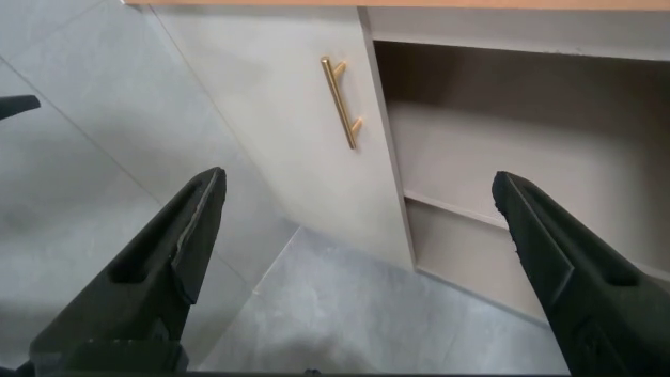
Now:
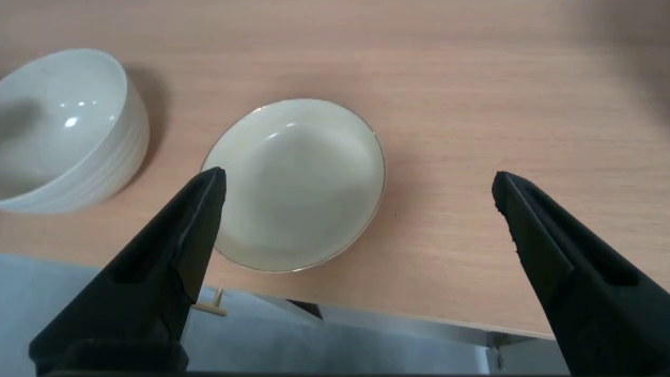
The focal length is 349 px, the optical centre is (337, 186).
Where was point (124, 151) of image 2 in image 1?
out of view
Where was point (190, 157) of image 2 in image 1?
out of view
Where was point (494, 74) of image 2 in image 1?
out of view
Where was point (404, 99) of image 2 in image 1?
out of view
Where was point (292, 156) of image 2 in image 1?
out of view
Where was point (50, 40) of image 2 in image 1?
out of view
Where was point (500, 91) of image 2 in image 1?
out of view
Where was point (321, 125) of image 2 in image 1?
out of view
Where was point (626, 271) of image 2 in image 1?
on the gripper
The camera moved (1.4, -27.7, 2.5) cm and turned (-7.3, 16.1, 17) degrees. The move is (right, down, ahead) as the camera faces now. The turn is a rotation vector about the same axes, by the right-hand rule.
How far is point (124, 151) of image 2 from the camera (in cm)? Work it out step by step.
Match in image 1: out of view, so can't triangulate
Depth ≈ 24.9 cm
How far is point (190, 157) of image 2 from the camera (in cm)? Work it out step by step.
Match in image 1: out of view, so can't triangulate
Depth ≈ 28.9 cm
